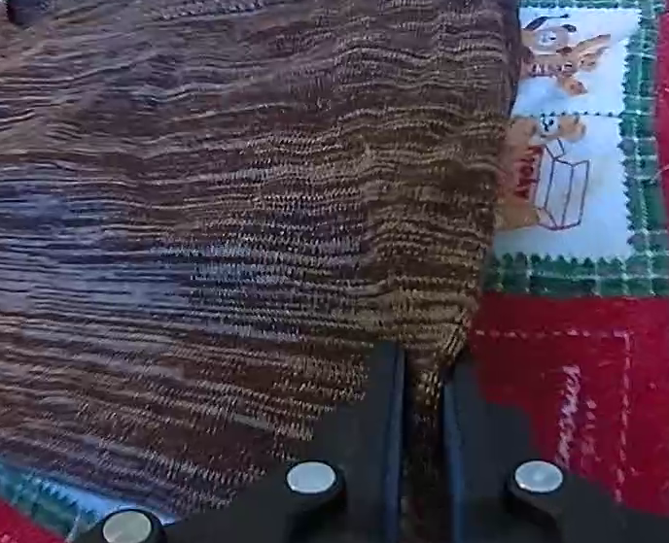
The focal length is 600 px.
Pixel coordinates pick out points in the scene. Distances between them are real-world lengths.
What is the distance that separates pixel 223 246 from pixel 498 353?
83 millimetres

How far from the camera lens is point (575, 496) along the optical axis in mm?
70

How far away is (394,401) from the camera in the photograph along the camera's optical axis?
9.7 cm

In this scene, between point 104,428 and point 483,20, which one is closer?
point 104,428

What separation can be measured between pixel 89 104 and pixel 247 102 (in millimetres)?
72

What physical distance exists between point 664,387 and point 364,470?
0.286 feet

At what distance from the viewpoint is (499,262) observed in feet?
0.523

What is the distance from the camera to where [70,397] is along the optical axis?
0.162 metres

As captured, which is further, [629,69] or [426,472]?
[629,69]

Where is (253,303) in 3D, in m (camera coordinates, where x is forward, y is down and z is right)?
(0.161, 0.009, -0.022)

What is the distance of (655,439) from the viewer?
0.397 ft

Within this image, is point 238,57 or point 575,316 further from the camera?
point 238,57

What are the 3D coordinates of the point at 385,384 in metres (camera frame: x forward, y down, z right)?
(0.103, 0.020, 0.009)

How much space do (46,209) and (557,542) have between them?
0.195 meters

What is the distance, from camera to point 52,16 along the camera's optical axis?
0.987ft

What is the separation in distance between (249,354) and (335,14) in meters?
0.137

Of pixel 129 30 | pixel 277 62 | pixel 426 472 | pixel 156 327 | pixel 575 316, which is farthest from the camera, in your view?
pixel 129 30

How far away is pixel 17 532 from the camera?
0.148 meters

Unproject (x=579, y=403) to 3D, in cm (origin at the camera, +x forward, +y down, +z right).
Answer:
(13.2, 3.3, 5.7)

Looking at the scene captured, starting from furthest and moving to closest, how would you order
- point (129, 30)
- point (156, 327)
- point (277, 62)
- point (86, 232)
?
point (129, 30), point (277, 62), point (86, 232), point (156, 327)

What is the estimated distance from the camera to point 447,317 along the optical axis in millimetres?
138

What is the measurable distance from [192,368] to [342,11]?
14.5 centimetres

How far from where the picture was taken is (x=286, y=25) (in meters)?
0.221
